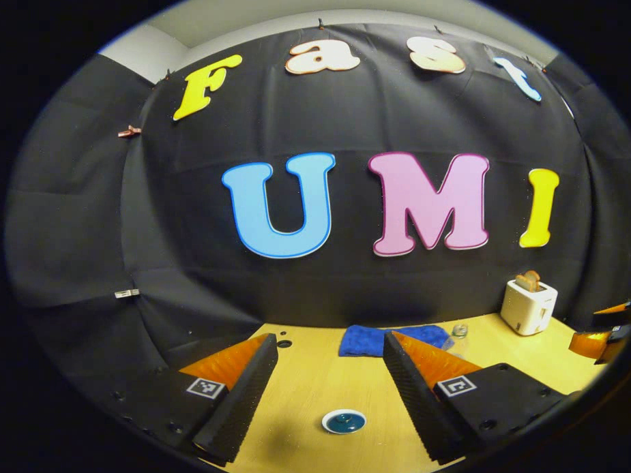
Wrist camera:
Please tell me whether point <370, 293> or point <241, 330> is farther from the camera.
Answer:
Point <241, 330>
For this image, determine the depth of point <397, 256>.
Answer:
583 mm
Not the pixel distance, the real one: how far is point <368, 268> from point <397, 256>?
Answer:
92 mm
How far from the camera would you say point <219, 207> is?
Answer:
626 mm
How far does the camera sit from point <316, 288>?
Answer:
662 mm
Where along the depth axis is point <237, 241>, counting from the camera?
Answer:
650 mm
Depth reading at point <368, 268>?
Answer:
609 mm
